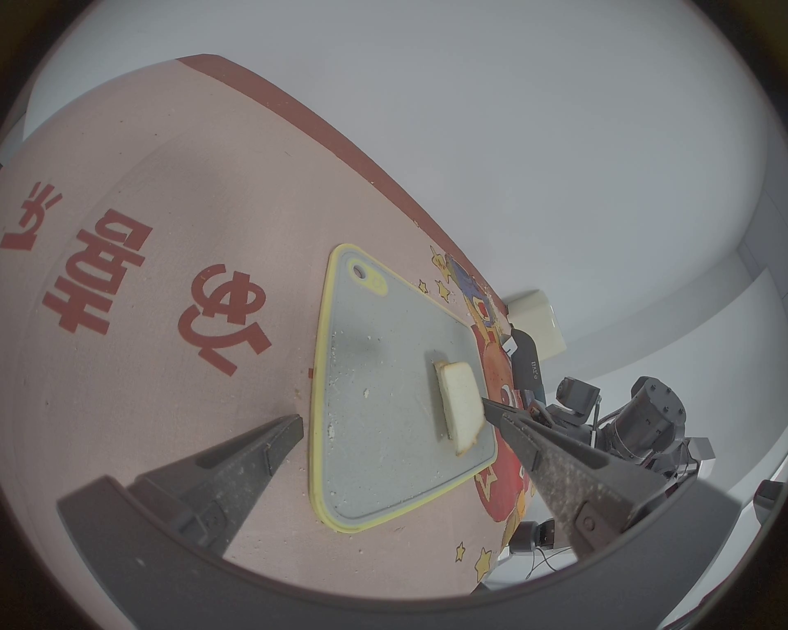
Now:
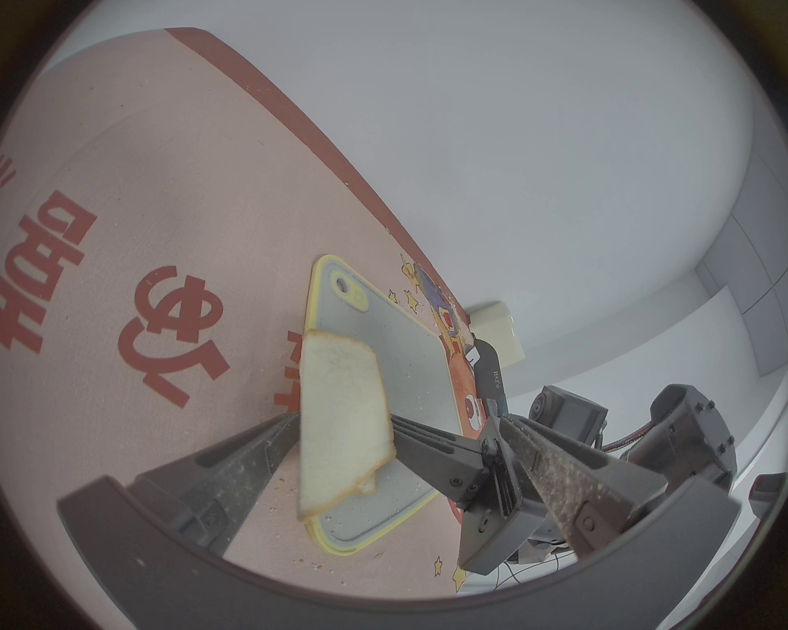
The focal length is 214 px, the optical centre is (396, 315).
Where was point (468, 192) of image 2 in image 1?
[495, 179]
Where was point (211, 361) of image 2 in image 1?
[256, 339]
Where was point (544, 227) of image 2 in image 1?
[578, 209]
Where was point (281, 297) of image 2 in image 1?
[315, 287]
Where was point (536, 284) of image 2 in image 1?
[575, 271]
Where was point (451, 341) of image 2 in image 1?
[486, 330]
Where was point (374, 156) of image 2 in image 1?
[398, 153]
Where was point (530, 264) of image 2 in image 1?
[566, 250]
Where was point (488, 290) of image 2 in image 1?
[525, 279]
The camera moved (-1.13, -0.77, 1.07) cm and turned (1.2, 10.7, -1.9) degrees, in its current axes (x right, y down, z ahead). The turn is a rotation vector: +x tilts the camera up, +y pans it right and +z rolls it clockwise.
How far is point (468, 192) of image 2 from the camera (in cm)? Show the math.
In image 1: (495, 179)
Lens distortion: too large to triangulate
Depth: about 39.3 cm
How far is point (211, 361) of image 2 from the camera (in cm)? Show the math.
In image 1: (256, 339)
Lens distortion: too large to triangulate
Depth: about 7.0 cm
